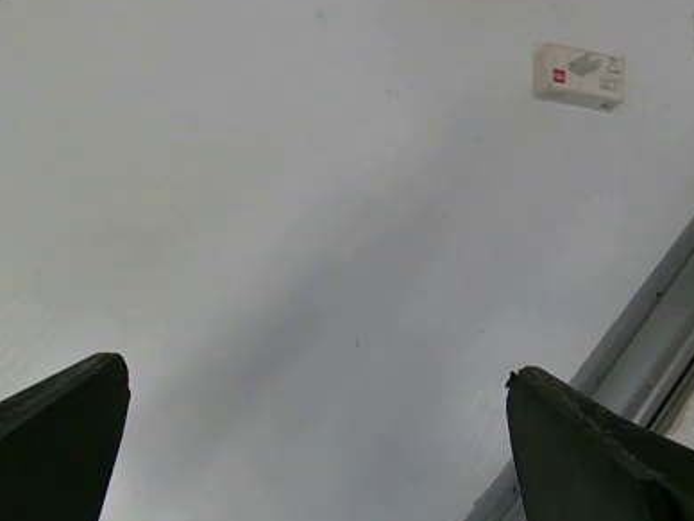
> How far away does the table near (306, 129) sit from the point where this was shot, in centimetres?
around 40.3 cm
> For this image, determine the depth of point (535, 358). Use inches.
around 16.1 in
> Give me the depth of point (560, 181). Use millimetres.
around 437 mm
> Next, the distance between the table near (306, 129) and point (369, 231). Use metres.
around 0.068 m
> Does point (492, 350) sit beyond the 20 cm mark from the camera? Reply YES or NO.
YES
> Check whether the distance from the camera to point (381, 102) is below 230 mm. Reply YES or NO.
NO
